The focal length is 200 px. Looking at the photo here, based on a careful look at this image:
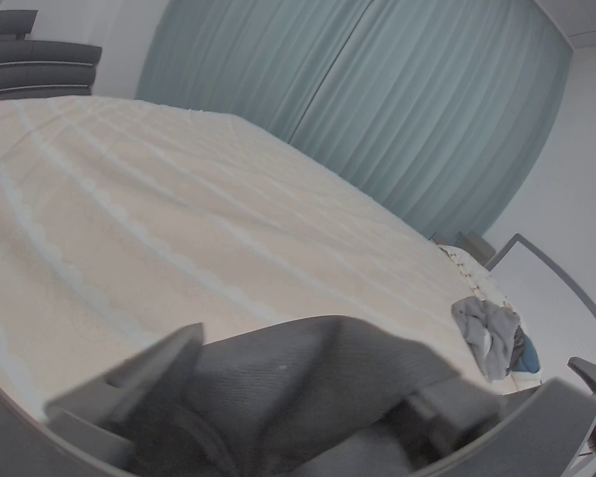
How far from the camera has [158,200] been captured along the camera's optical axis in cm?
19.8

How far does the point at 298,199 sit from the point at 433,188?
1.312 m

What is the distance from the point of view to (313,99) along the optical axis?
3.823 feet

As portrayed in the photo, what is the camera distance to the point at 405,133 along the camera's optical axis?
116.4cm

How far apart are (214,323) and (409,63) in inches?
63.64

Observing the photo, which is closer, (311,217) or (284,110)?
(311,217)

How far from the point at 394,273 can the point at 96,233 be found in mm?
485

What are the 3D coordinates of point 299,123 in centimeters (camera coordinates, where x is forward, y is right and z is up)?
(125.3, 2.2, 77.1)

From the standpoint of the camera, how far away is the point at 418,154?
120.6cm

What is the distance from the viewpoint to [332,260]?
31.2 centimetres

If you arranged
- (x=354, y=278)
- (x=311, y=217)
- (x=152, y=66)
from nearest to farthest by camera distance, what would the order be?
1. (x=354, y=278)
2. (x=311, y=217)
3. (x=152, y=66)

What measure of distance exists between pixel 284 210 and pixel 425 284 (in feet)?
1.351

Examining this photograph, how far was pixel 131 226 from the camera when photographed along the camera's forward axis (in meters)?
0.154

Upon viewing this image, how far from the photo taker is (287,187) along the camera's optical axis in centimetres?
45.6

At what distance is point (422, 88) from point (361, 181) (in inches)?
29.84

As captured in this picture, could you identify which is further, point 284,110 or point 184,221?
point 284,110

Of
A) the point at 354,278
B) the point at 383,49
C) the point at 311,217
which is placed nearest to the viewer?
the point at 354,278

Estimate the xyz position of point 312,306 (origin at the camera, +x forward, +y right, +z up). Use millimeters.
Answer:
(213, 16, -73)

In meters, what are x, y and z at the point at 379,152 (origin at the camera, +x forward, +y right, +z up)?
(1.248, 0.554, 0.562)

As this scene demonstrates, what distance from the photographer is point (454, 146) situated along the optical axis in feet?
3.701

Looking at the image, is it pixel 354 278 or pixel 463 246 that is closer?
pixel 354 278

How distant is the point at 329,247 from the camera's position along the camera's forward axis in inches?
13.30

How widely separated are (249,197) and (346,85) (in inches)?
49.13
